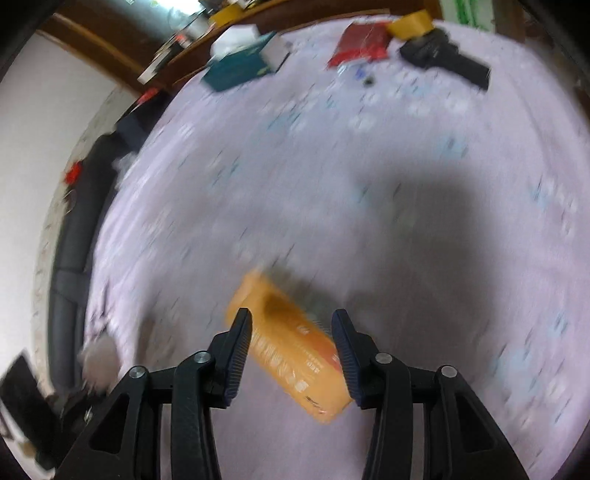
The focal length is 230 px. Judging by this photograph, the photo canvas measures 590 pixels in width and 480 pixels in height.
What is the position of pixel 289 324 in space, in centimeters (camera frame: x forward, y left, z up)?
(12.8, 0.1, -4.0)

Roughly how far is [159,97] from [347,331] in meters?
1.30

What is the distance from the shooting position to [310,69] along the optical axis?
0.23 m

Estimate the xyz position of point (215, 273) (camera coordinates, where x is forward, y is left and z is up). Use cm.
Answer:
(20.2, 6.9, -1.7)

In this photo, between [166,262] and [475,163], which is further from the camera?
[166,262]

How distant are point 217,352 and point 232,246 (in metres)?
0.13

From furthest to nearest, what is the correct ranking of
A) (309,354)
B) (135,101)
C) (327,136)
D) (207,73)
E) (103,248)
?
1. (135,101)
2. (103,248)
3. (207,73)
4. (327,136)
5. (309,354)

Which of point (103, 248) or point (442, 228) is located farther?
point (103, 248)

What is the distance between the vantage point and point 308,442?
0.400ft

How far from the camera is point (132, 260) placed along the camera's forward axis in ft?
0.99

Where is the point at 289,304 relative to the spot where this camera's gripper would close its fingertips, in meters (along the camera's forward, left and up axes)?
(0.006, 0.002, 0.007)

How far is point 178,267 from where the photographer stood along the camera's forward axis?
233mm

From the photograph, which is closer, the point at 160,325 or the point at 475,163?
the point at 475,163

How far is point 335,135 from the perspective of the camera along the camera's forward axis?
184 millimetres

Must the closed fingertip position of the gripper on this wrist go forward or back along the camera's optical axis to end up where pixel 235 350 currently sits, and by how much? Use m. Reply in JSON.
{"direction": "back", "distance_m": 0.044}

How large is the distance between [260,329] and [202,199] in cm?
17.7

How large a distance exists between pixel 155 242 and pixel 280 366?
0.25 m

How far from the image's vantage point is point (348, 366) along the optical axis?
8.1cm

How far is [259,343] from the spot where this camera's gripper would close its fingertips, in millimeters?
27

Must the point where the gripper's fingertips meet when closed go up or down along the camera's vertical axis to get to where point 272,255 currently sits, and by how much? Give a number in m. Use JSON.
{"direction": "up", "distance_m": 0.037}

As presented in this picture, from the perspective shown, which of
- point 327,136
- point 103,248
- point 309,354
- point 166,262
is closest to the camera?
point 309,354

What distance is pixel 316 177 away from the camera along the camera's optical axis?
180 millimetres

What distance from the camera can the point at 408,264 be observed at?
0.425 feet

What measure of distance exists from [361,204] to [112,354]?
16.97 inches

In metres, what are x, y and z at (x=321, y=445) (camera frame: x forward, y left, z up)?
(0.117, -0.022, -0.134)

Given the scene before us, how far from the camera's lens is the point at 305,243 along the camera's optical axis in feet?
0.55

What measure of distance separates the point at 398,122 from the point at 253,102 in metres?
0.21
